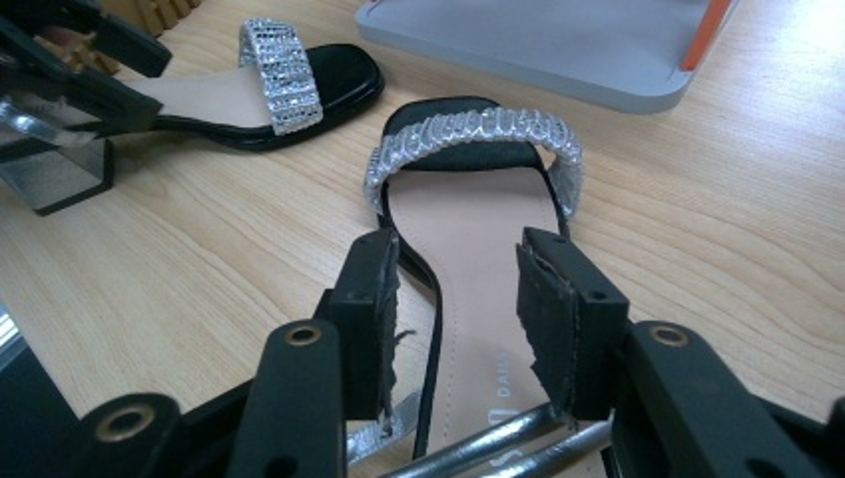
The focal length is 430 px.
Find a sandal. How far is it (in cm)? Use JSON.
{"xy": [471, 190], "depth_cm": 20.7}
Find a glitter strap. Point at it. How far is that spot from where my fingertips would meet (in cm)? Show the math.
Where the fingertips would meet: at (455, 271), depth ~ 11.2 cm
Glitter strap: at (272, 44), depth ~ 26.0 cm
Forward = object depth - fingertip depth = 26.0 - 11.2 = 14.8 cm
Right of the fingertips ~ -9.9 cm
Down from the fingertips ~ -12.6 cm
Distance = sqrt(forward**2 + right**2 + down**2) = sqrt(14.8**2 + (-9.9)**2 + (-12.6)**2) = 21.8 cm
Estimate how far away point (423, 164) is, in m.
0.218
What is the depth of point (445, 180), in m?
0.214
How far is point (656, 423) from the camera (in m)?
0.058
